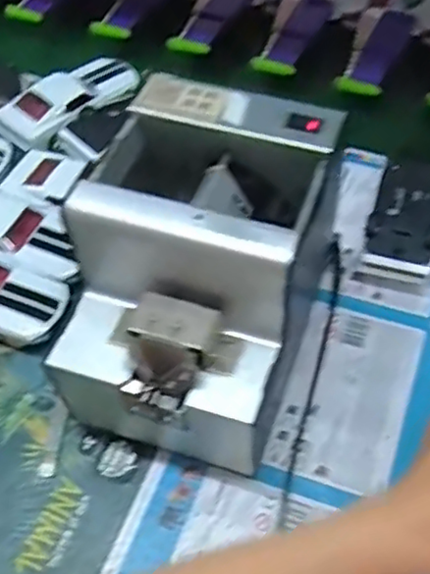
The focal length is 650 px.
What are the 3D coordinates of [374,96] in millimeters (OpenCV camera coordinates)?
(141, -167, 578)

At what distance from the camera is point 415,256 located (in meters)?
0.454

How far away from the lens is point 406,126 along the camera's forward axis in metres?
0.575

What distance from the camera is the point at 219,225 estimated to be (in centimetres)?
32.9

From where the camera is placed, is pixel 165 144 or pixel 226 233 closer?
pixel 226 233

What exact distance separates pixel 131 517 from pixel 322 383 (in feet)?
0.498

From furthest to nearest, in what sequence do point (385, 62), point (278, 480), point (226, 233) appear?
point (385, 62), point (278, 480), point (226, 233)

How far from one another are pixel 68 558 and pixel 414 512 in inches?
8.32

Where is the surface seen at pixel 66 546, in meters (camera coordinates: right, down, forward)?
(-0.088, 0.154, 0.380)

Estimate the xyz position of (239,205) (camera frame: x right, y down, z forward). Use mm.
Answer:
(14, -47, 383)

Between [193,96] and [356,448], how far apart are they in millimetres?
236

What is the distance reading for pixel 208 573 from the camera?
272 millimetres

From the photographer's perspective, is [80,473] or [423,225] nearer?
[80,473]

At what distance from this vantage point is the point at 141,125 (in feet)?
1.281

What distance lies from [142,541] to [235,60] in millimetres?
431

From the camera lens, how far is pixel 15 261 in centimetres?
47.8

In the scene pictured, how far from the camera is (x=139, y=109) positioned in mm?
383

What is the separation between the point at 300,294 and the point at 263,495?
0.148 m

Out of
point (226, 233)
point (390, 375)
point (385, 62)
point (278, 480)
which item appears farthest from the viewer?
point (385, 62)

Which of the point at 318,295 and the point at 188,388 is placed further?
the point at 318,295

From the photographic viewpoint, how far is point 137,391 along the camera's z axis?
1.160 feet

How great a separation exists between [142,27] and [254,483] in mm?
453

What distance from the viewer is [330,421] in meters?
0.416
